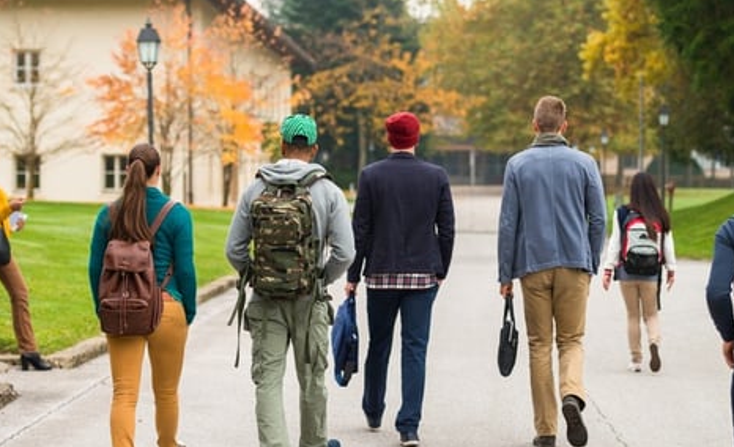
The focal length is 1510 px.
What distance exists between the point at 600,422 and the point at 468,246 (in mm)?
25373

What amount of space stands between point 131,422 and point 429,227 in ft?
7.80

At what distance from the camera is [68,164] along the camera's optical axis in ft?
164

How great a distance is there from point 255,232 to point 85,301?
9.75 meters

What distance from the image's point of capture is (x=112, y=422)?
7.30 meters

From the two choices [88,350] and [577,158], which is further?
[88,350]

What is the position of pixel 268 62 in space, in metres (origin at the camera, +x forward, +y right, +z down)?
(55.64, -3.63, -5.95)

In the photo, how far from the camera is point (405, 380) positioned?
8.79 m

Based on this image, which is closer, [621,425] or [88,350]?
[621,425]

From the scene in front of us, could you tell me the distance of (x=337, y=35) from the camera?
7744cm

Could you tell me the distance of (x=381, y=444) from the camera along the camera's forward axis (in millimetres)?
8791

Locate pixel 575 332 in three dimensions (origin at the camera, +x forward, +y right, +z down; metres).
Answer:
(8.75, 1.20, 0.63)

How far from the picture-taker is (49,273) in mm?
19418

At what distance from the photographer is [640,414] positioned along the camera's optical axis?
10060mm

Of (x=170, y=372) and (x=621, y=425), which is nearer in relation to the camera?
(x=170, y=372)

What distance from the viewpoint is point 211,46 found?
46977 mm

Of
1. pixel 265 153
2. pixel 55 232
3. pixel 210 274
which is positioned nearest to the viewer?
pixel 210 274

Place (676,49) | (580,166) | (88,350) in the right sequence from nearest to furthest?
(580,166)
(88,350)
(676,49)

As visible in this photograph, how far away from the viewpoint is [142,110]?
150 ft

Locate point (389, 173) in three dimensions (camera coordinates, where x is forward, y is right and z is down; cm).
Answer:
(888, 13, -29)

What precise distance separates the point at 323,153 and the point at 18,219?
224ft

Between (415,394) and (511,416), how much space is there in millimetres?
1396

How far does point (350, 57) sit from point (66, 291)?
2355 inches
